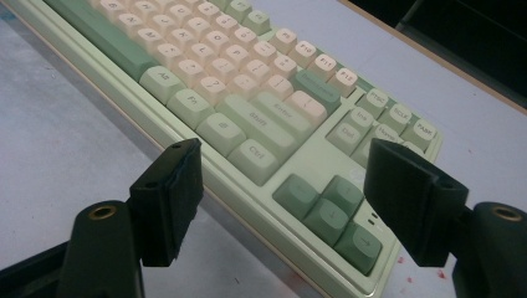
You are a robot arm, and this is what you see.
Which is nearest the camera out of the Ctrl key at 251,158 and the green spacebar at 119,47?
Of the Ctrl key at 251,158 and the green spacebar at 119,47, the one in front from the camera's view is the Ctrl key.

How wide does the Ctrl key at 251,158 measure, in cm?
The Ctrl key at 251,158 measures 2.1 centimetres across.

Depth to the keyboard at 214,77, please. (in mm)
The range from the camera to the keyboard at 214,77 is 165 millimetres.

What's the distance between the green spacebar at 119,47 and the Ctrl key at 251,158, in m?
The segment joining the green spacebar at 119,47 and the Ctrl key at 251,158 has a length of 0.104 metres.

